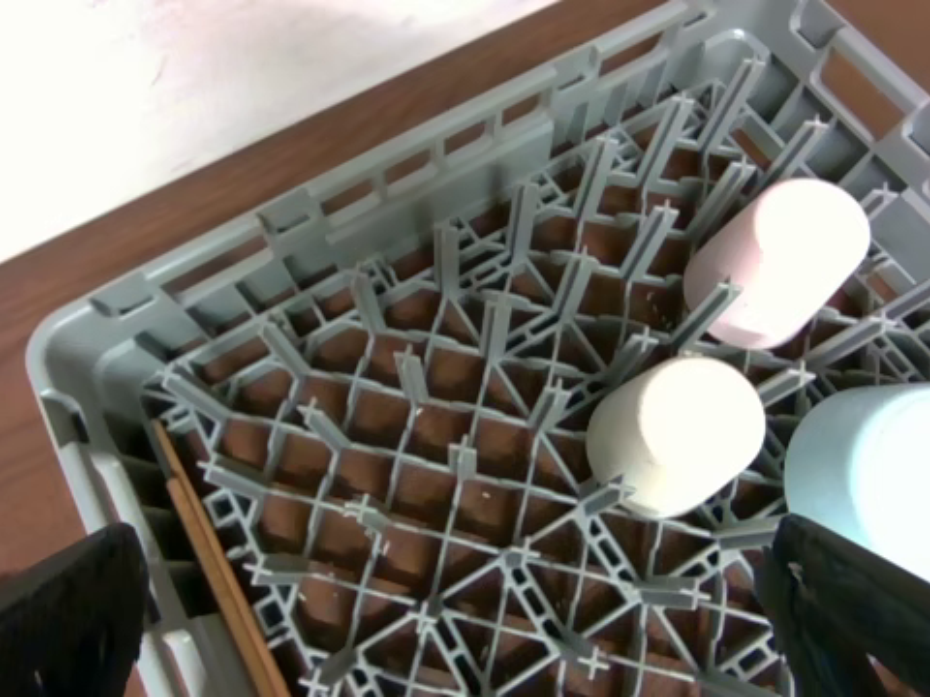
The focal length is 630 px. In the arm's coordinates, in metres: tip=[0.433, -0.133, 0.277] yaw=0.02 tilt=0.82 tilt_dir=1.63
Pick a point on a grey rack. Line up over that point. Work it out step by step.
Grey rack: pixel (374, 347)
Where the gripper would land: (465, 598)
Offset right in the picture ≈ -0.057 m
Offset up in the picture ≈ 0.147 m
Picture right, in the arm's axes = (cos(yaw), sin(yaw)) = (cos(0.02), sin(0.02)) = (1.000, 0.020)
Picture up, in the arm's axes = (-sin(yaw), cos(yaw)) = (-0.020, 1.000)
Move = offset right * picture right + offset up * picture up = -0.057 * (1.000, 0.020) + 0.147 * (-0.020, 1.000) = (-0.060, 0.146) m
Target = tip + move = (0.433, -0.133) + (-0.060, 0.146) = (0.373, 0.013) m
Distance to move = sqrt((-0.060)^2 + 0.146^2) = 0.158 m
Lined up before moving (within 0.02 m)? 0.158 >= 0.02, so no
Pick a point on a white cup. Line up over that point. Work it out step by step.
White cup: pixel (675, 428)
Where the gripper would land: (465, 598)
Offset right in the picture ≈ 0.094 m
Offset up in the picture ≈ 0.070 m
Picture right, in the arm's axes = (cos(yaw), sin(yaw)) = (cos(0.02), sin(0.02)) = (1.000, 0.020)
Picture up, in the arm's axes = (-sin(yaw), cos(yaw)) = (-0.020, 1.000)
Move = offset right * picture right + offset up * picture up = 0.094 * (1.000, 0.020) + 0.070 * (-0.020, 1.000) = (0.093, 0.072) m
Target = tip + move = (0.433, -0.133) + (0.093, 0.072) = (0.526, -0.061) m
Distance to move = sqrt(0.093^2 + 0.072^2) = 0.118 m
Lined up before moving (within 0.02 m)? 0.118 >= 0.02, so no
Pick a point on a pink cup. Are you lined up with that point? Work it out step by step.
Pink cup: pixel (787, 250)
Where the gripper would land: (465, 598)
Offset right in the picture ≈ 0.161 m
Offset up in the picture ≈ 0.160 m
Picture right, in the arm's axes = (cos(yaw), sin(yaw)) = (cos(0.02), sin(0.02)) = (1.000, 0.020)
Picture up, in the arm's axes = (-sin(yaw), cos(yaw)) = (-0.020, 1.000)
Move = offset right * picture right + offset up * picture up = 0.161 * (1.000, 0.020) + 0.160 * (-0.020, 1.000) = (0.158, 0.163) m
Target = tip + move = (0.433, -0.133) + (0.158, 0.163) = (0.591, 0.030) m
Distance to move = sqrt(0.158^2 + 0.163^2) = 0.227 m
Lined up (within 0.02 m)? 0.227 >= 0.02, so no
